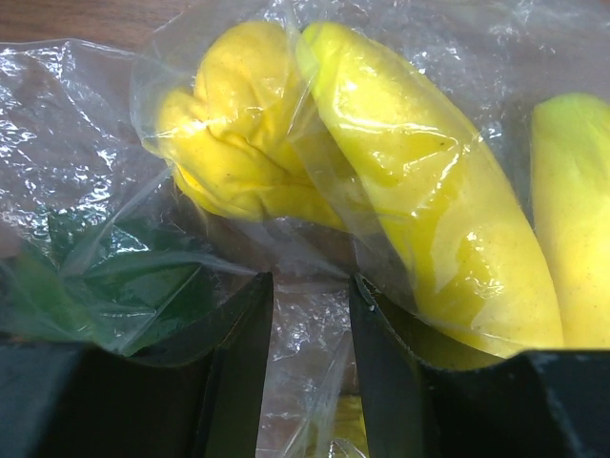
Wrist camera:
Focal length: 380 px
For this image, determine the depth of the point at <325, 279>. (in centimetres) 17.1
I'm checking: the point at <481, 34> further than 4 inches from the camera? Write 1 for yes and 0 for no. 1
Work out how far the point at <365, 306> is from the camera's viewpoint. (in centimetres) 10.8
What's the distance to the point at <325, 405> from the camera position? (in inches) 7.3
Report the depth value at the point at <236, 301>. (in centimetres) 10.9
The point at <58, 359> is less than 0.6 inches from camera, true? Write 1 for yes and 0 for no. 0
